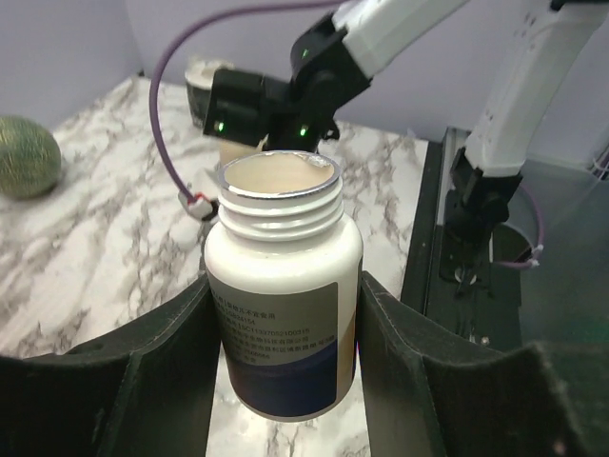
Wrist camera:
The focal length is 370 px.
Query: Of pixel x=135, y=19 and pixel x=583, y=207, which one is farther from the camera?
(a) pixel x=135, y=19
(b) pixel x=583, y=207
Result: (a)
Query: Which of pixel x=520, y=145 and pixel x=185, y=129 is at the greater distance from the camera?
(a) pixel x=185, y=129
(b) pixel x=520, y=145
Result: (a)
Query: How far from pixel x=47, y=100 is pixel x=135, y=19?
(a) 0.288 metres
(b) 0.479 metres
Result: (a)
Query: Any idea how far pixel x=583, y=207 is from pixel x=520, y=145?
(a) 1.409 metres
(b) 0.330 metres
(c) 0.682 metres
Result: (b)
